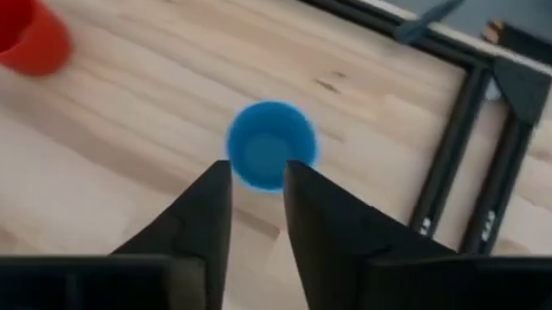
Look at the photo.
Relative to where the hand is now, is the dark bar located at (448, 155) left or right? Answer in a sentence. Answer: The dark bar located at (448, 155) is positioned to the gripper's right.
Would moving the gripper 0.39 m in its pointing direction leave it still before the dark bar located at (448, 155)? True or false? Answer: False
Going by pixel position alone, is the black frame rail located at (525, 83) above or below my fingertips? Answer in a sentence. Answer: In the image, the black frame rail located at (525, 83) is above the fingertips.
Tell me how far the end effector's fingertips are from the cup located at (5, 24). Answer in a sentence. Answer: The cup located at (5, 24) sits 44.2 cm from the gripper's fingertips.
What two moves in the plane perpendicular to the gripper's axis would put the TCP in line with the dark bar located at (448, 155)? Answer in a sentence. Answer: To line the gripper up with the dark bar located at (448, 155) in its own frame, it should move 22.3 cm right and 13.4 cm down.
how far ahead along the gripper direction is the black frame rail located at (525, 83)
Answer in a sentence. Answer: In the pointing direction, the distance still to close between the jaws and the black frame rail located at (525, 83) is 30.2 cm.
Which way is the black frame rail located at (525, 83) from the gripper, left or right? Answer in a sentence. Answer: With the gripper as reference, the black frame rail located at (525, 83) sits to the right.
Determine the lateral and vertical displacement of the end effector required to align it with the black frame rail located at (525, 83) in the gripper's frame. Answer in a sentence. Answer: To line the gripper up with the black frame rail located at (525, 83) in its own frame, it should move 31.3 cm right and 6.4 cm down.
